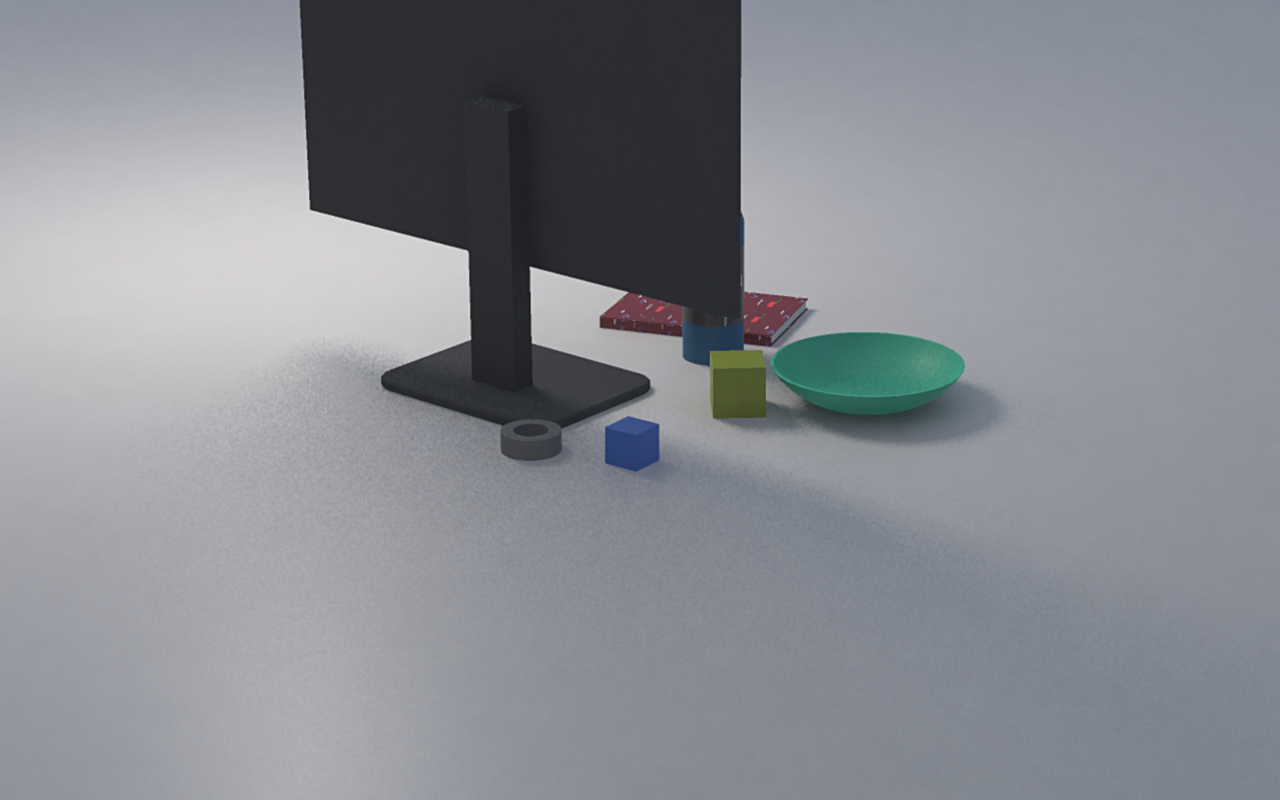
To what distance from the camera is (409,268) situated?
3.132 m

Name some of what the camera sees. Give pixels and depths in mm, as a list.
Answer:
- bowl [867, 371]: 2792 mm

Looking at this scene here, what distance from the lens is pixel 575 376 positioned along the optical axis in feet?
9.116

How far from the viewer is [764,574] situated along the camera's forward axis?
2.363 m

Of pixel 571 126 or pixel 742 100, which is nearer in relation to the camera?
pixel 571 126

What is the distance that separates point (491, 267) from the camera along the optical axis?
2.714 meters

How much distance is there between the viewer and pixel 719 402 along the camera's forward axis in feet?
8.832

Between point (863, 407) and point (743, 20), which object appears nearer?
point (863, 407)

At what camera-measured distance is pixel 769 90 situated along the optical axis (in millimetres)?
3837

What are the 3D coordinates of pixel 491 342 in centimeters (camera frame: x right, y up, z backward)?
(-13.9, 5.4, -274.2)

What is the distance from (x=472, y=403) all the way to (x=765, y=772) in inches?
29.82

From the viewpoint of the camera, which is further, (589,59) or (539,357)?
(539,357)

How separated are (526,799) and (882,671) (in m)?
0.326

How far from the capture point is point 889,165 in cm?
349.5

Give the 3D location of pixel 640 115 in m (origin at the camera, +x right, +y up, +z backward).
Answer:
(0.000, 0.250, -2.578)

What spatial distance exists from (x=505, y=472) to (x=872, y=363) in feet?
1.371

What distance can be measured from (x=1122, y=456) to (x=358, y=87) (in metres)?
0.807

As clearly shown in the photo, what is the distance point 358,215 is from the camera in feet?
9.363
